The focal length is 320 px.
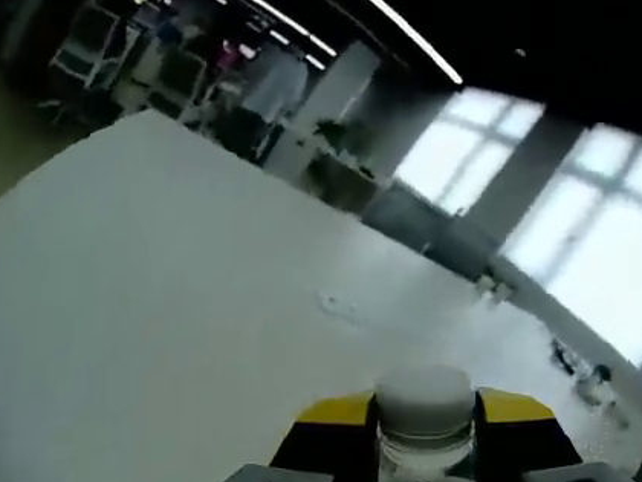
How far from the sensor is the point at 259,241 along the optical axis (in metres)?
0.526

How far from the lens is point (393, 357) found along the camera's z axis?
1.404 ft

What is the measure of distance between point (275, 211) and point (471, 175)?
10.867 feet

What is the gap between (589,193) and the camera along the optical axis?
2136 mm

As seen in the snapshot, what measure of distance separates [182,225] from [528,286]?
278.9 cm

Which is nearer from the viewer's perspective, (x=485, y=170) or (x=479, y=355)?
(x=479, y=355)

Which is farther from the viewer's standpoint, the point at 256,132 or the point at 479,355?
the point at 256,132

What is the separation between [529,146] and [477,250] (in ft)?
4.912

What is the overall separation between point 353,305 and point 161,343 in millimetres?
336

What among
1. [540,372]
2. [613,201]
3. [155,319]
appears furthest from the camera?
[613,201]

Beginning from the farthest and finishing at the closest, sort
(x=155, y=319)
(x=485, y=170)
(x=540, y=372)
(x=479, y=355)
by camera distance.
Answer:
(x=485, y=170), (x=540, y=372), (x=479, y=355), (x=155, y=319)

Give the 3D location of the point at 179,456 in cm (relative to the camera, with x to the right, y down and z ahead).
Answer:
(-10.4, 13.2, 16.3)

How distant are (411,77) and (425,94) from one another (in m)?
0.797

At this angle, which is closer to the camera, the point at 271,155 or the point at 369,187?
the point at 271,155

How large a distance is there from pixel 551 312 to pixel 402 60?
4.644m

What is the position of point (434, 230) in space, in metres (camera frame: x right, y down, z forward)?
(0.887, -0.087, 2.424)

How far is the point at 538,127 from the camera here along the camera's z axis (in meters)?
2.827

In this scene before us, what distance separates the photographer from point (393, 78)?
530.7 centimetres

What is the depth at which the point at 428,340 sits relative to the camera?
0.540 m

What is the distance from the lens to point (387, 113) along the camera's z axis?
5.381 meters

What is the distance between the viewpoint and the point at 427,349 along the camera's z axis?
19.83 inches

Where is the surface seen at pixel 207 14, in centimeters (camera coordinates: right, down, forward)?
(-142.8, -235.3, 272.2)

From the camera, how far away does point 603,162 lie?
2.085 metres
